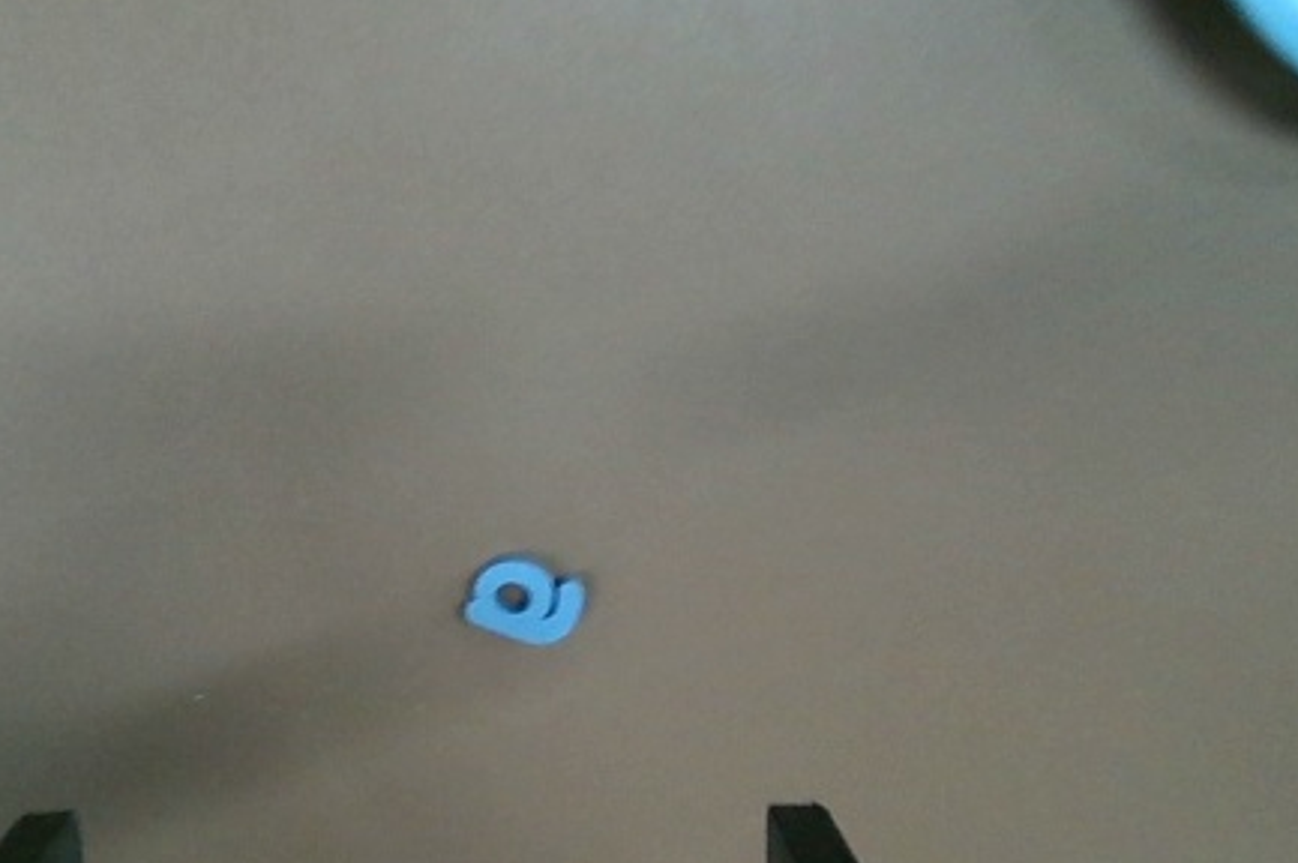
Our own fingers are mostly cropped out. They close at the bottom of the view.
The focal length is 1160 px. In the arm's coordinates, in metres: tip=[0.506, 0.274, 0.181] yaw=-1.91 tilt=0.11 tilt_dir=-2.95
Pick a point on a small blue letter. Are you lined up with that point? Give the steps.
Small blue letter: pixel (526, 600)
Going straight down, the gripper lands at: (426, 474)
Error right in the picture ~ 0.030 m
Error up in the picture ~ -0.040 m
Picture right, in the arm's axes = (cos(yaw), sin(yaw)) = (cos(-1.91), sin(-1.91)) = (-0.333, -0.943)
Picture up, in the arm's axes = (-sin(yaw), cos(yaw)) = (0.943, -0.333)
Move = error right * picture right + error up * picture up = 0.030 * (-0.333, -0.943) + (-0.040) * (0.943, -0.333) = (-0.048, -0.015) m
Target = tip + move = (0.506, 0.274) + (-0.048, -0.015) = (0.458, 0.259) m
Distance to move = sqrt((-0.048)**2 + (-0.015)**2) = 0.050 m
Lined up (within 0.02 m)? 0.050 >= 0.02, so no
